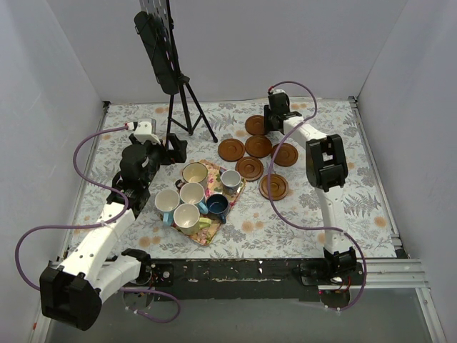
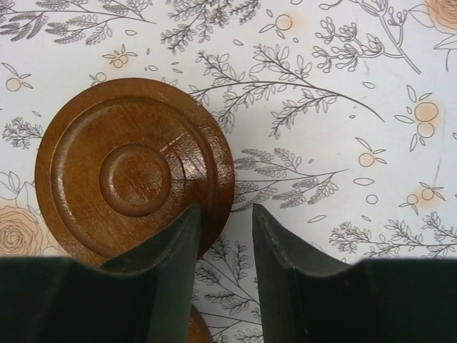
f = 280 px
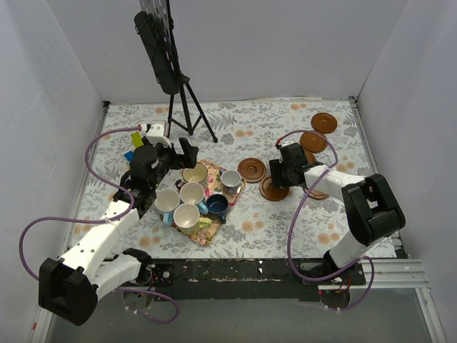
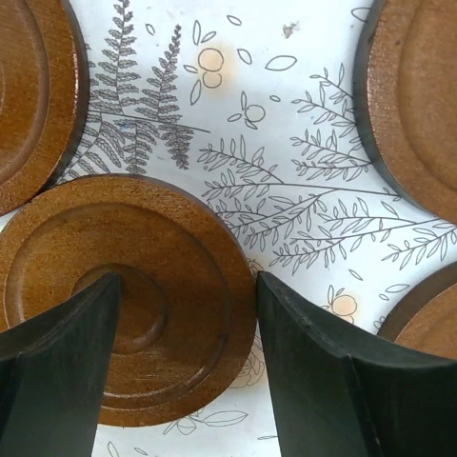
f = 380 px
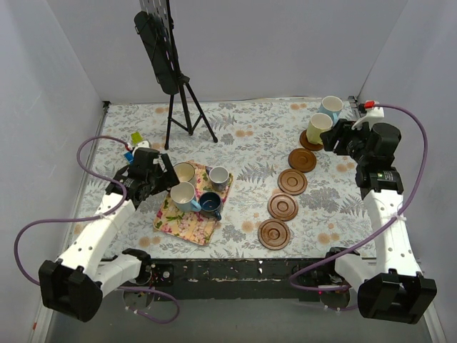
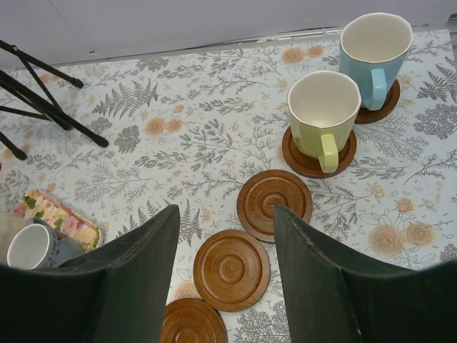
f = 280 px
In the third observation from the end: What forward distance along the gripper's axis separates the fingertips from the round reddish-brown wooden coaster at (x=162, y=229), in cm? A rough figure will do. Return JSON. {"answer_cm": 1}
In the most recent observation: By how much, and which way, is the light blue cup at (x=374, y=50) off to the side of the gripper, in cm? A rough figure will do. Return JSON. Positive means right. {"right_cm": 19}
